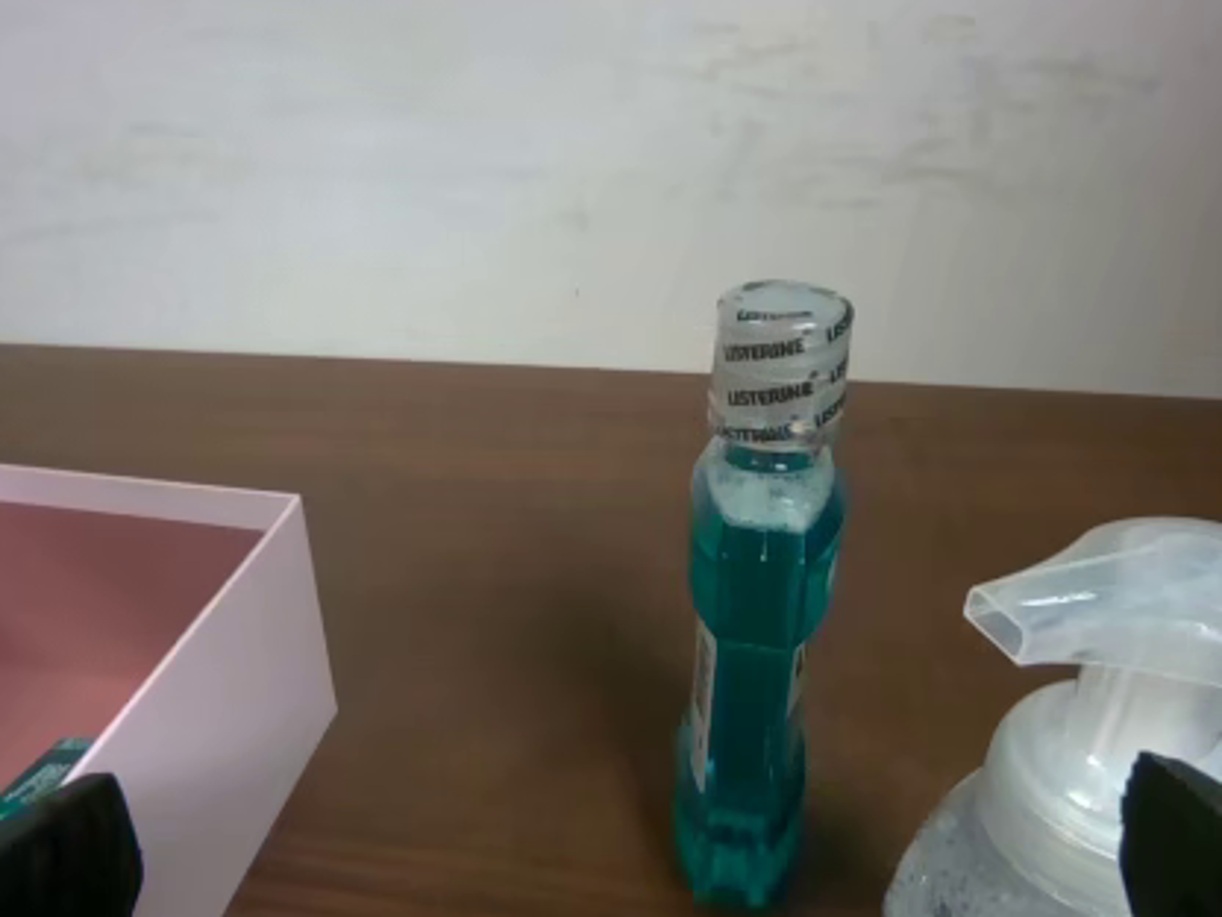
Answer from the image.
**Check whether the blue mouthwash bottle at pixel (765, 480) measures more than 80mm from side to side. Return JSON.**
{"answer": false}

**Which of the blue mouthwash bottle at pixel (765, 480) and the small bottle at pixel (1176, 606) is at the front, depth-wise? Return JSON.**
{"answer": "small bottle"}

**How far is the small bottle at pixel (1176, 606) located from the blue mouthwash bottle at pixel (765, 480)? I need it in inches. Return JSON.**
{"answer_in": 3.7}

